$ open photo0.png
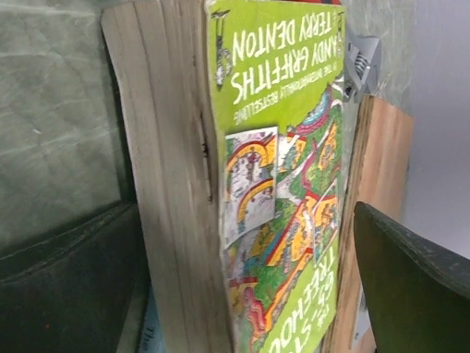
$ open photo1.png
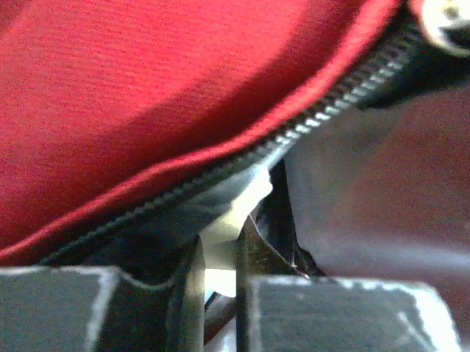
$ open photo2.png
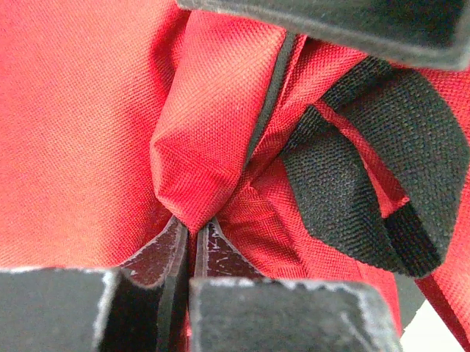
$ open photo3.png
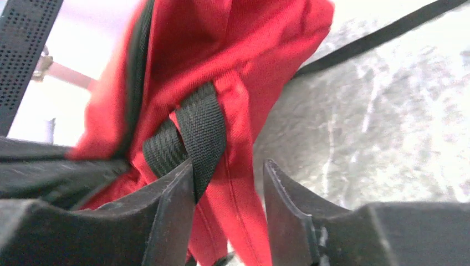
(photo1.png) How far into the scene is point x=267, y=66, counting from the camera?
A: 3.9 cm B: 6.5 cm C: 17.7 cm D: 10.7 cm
B
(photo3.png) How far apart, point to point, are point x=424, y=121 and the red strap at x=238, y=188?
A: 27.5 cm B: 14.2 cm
A
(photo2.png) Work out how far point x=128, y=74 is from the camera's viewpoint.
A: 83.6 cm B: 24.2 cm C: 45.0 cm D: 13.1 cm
D
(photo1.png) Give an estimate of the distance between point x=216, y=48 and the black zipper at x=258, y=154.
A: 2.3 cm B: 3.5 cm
A
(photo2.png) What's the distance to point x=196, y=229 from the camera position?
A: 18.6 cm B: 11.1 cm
B
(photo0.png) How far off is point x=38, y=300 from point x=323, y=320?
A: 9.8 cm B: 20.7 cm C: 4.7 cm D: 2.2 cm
B
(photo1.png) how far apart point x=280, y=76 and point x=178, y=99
2.2 cm
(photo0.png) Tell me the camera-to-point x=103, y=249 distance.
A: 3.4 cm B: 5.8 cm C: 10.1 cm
C
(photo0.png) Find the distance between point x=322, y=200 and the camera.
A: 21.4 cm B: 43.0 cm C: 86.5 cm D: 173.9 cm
A
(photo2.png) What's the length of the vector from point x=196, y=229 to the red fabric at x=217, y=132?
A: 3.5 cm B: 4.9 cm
A
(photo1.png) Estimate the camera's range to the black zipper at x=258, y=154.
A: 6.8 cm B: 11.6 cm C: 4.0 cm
A
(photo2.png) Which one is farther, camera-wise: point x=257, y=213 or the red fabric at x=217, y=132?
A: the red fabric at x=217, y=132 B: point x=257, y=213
B
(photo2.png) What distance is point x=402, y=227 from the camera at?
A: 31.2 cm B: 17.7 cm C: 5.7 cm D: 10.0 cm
D
